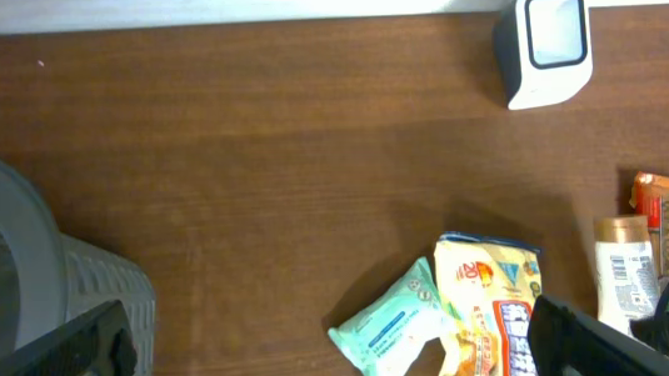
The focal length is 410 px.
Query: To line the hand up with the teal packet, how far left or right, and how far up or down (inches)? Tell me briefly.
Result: Translate 1.9 inches to the right and 10.1 inches down.
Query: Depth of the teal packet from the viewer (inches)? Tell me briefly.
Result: Roughly 16.2 inches.
